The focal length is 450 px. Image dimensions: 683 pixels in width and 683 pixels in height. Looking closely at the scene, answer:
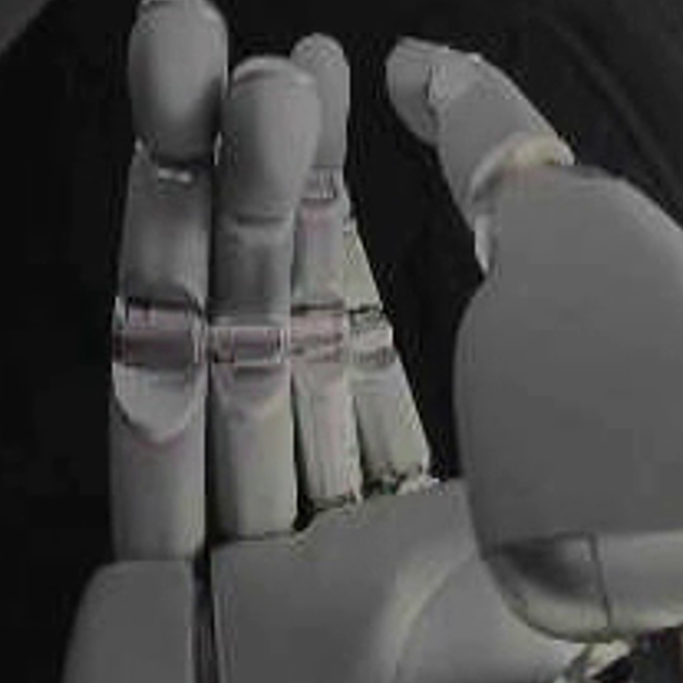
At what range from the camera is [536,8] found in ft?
2.604

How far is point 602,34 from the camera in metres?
0.873

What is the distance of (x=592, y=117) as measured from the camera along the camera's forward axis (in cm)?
83.7

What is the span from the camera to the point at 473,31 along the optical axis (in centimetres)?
73.2

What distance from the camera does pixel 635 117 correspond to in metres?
0.902

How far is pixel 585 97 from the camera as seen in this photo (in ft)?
2.740

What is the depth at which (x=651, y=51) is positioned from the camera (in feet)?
3.137
